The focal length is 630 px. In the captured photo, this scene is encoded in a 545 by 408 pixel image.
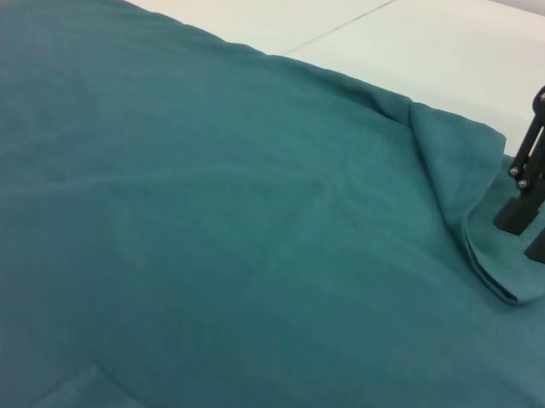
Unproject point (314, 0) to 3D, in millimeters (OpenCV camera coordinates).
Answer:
(49, -238, 752)

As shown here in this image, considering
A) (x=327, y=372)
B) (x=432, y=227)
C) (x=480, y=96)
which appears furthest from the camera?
(x=480, y=96)

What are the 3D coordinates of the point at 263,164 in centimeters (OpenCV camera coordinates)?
(-0.7, -2.8, 45.7)

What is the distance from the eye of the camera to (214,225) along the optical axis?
39.8 centimetres

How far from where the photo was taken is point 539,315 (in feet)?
1.158

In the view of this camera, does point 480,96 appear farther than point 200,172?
Yes

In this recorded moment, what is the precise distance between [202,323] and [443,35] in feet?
1.605

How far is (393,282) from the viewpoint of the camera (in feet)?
1.202

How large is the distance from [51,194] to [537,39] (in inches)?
21.68

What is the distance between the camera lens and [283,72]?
0.580 metres

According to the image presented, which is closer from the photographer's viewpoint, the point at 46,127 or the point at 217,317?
the point at 217,317

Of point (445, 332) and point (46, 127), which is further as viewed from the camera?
point (46, 127)

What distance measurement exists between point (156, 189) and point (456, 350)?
21.5cm

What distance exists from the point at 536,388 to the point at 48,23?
54.7 cm

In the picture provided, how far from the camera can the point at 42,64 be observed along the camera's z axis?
0.563m

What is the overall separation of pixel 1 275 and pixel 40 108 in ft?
0.625

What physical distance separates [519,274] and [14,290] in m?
0.288

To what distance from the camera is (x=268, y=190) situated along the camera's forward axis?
43.1cm

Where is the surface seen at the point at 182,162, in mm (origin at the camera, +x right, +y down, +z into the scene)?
(-64, -29, 453)

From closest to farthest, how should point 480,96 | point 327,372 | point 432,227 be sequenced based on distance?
1. point 327,372
2. point 432,227
3. point 480,96

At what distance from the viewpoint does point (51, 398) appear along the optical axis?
11.38 inches

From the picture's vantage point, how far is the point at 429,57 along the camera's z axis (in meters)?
0.642

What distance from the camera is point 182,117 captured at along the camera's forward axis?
1.659ft
